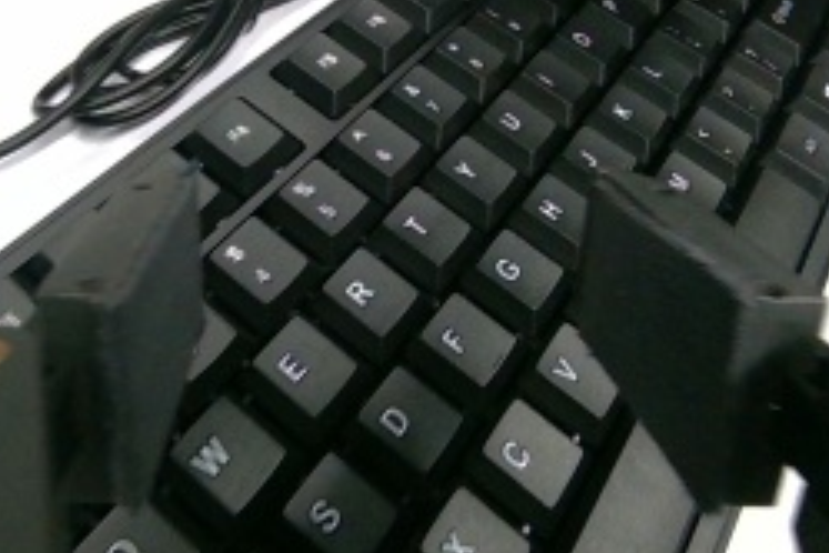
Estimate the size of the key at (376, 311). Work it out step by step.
Actual size ~ 1.6 cm
Edges: (335, 277), (404, 334)
Size in the image = sqrt((404 - 335)**2 + (334 - 277)**2) = 89 px
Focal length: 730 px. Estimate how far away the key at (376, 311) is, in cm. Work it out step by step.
Depth = focal length * actual size / size in the image = 730 * 1.6 / 89 = 13.1 cm
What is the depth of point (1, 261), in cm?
12.7
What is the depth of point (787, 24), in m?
0.20
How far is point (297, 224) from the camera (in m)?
0.14
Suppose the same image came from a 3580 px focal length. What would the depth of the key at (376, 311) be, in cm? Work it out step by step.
Depth = focal length * actual size / size in the image = 3580 * 1.6 / 89 = 64.4 cm
